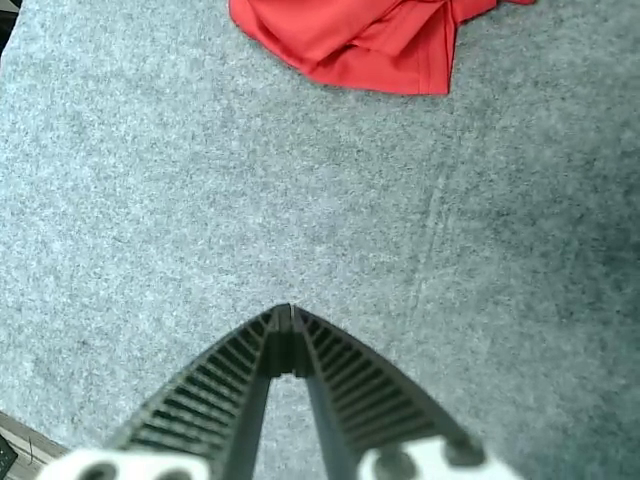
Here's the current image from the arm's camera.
How much is the distance from the red shirt @ (x=370, y=34) to the spot at pixel (x=387, y=397) (cm)? Return JSON.
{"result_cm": 23.2}
distance camera the spot at pixel (x=214, y=54)
(in cm) Return JSON.
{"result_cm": 32.4}
How far from the camera would you say the red shirt @ (x=370, y=34) is (cm)? Return JSON.
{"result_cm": 26.5}
At what distance from the camera does the spot at pixel (x=91, y=205) appear (cm)? Return JSON.
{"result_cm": 34.3}
How much larger is the depth of the spot at pixel (x=74, y=204) than that of the spot at pixel (x=495, y=403) (cm)? Return JSON.
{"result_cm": 9.5}
What's the camera's distance to the spot at pixel (x=361, y=159) (cm)? Return JSON.
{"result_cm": 28.7}
